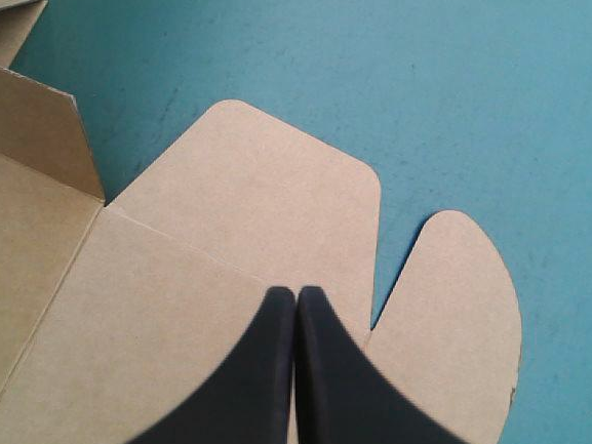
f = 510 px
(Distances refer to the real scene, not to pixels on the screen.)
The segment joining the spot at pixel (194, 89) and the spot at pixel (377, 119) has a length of 122 mm.
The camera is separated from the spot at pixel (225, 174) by 322 mm.
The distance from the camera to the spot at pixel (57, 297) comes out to 301 mm.
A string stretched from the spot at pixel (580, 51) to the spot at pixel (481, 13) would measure 77 mm.
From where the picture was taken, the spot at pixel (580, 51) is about 360 mm away.
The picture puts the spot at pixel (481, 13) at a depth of 352 mm.
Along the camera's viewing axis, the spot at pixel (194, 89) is 322 mm out.
